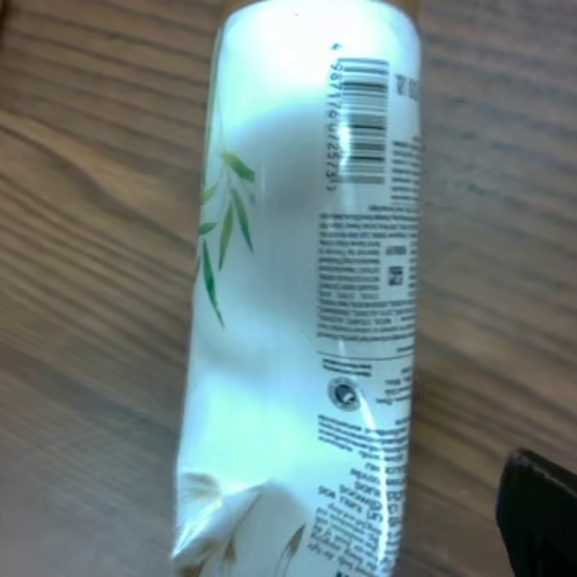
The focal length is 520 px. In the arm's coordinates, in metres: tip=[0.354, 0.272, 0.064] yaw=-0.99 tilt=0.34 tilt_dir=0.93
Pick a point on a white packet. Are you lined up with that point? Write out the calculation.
White packet: pixel (342, 279)
Spot straight below the gripper: (271, 370)
Error right in the picture ≈ 0.017 m
Error up in the picture ≈ 0.035 m
Picture right, in the arm's axes = (cos(yaw), sin(yaw)) = (cos(-0.99), sin(-0.99)) = (0.549, -0.836)
Picture up, in the arm's axes = (-sin(yaw), cos(yaw)) = (0.836, 0.549)
Move = error right * picture right + error up * picture up = 0.017 * (0.549, -0.836) + 0.035 * (0.836, 0.549) = (0.039, 0.005) m
Goal = tip + move = (0.354, 0.272) + (0.039, 0.005) = (0.393, 0.277) m
Distance to move = sqrt(0.039^2 + 0.005^2) = 0.039 m
Lined up (within 0.02 m)? 0.039 >= 0.02, so no
